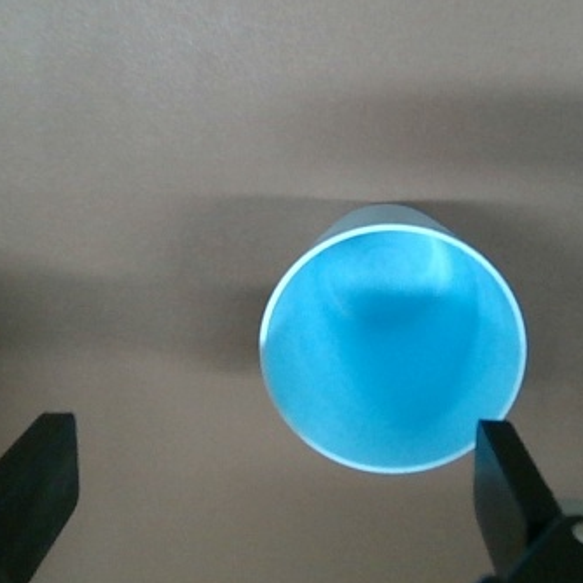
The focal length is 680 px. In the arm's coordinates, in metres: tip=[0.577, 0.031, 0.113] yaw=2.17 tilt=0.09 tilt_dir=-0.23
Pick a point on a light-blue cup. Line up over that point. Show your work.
Light-blue cup: at (393, 344)
Spot straight below the gripper: (297, 374)
Error right in the image ≈ 0.032 m
Error up in the image ≈ -0.012 m (as if seen from straight overhead; perspective puts the point's pixel above the landing spot)
Image right, in the arm's axes = (cos(yaw), sin(yaw)) = (cos(2.17), sin(2.17)) = (-0.564, 0.826)
Image up, in the arm's axes = (-sin(yaw), cos(yaw)) = (-0.826, -0.564)
Move = error right × image right + error up × image up = 0.032 × (-0.564, 0.826) + (-0.012) × (-0.826, -0.564) = (-0.008, 0.033) m
New position = tip + move = (0.577, 0.031) + (-0.008, 0.033) = (0.569, 0.064) m
Distance to move = √((-0.008)² + 0.033²) = 0.034 m
Lined up before the move (within 0.02 m)? 0.034 ≥ 0.02, so no
